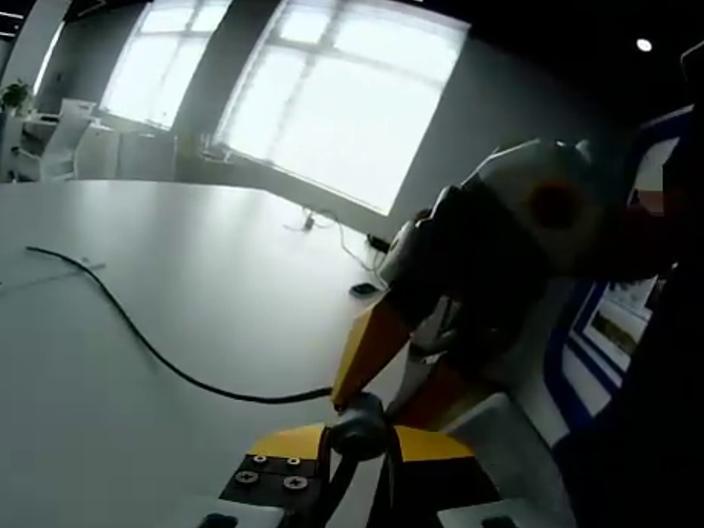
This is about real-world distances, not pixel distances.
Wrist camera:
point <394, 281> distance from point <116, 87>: 16.8 ft
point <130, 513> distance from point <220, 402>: 0.6 ft
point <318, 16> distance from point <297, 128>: 4.0 ft
